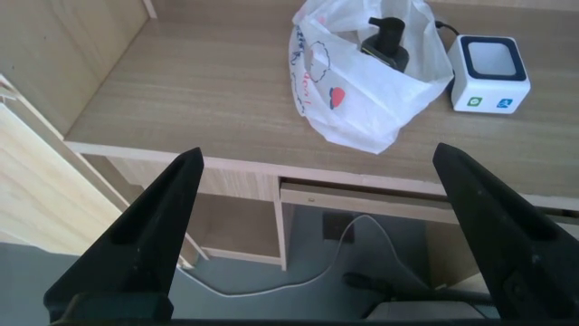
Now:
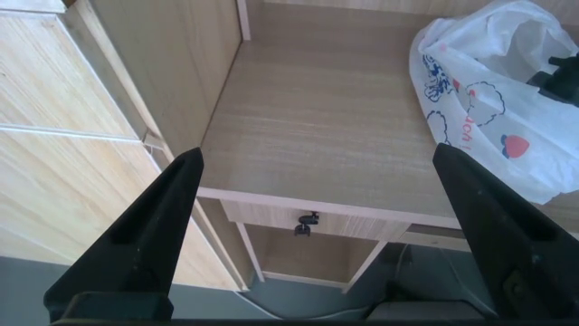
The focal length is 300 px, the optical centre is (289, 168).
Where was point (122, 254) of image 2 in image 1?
on the gripper
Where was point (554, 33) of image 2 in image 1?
[416, 6]
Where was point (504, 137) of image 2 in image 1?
[331, 90]
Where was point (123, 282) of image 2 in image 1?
on the gripper
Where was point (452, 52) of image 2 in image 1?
[307, 19]
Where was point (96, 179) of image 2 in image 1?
out of view
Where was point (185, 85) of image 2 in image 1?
[50, 47]
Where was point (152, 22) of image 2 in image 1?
out of view
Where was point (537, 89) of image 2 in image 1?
[354, 45]
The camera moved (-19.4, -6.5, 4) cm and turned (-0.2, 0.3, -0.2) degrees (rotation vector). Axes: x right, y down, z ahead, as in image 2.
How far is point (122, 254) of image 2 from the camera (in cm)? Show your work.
Match in image 1: it moves with the camera, so can't triangulate
Depth: about 7.8 cm
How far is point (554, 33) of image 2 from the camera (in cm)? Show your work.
Match in image 1: (416, 6)
Lens distortion: small
Corrected for the turn = (416, 6) rotated by (0.2, -0.3, 0.2) degrees = (415, 5)
Shift in x = 415 - 554 = -139 px
Pixels from centre = 415 - 289 = 126 px
Depth = (focal length * move right - pixels from centre * move ahead) / shift = (300 * (-19.4) - 126 * 4) / (-139) = (-5820 - 504) / (-139) = -6324 / (-139) = 45.5 cm
